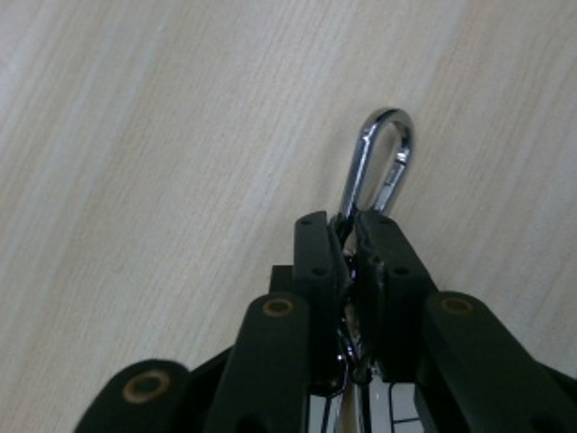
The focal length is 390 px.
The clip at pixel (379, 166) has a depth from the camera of 11.2 centimeters.
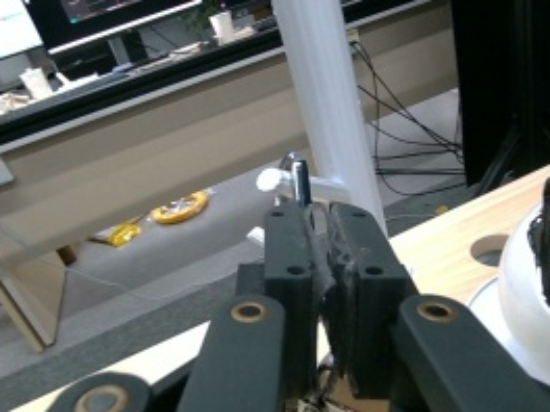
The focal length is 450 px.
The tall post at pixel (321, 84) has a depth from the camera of 14.9 centimeters.
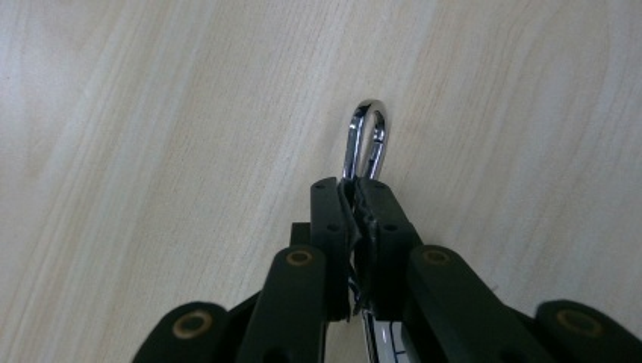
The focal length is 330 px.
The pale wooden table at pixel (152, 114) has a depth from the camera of 12.9 centimeters.
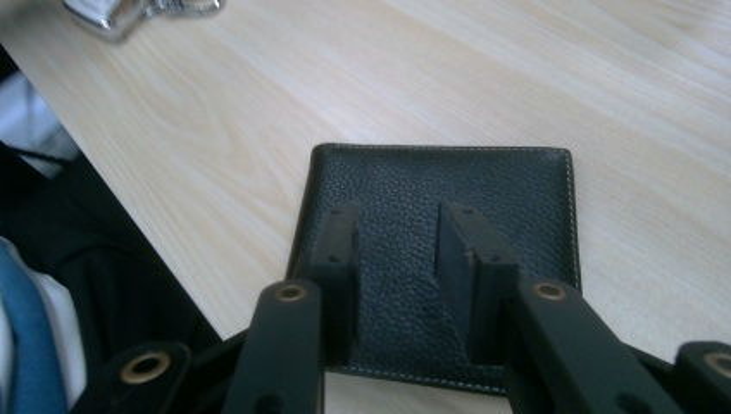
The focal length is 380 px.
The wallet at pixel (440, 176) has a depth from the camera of 16.1 centimeters.
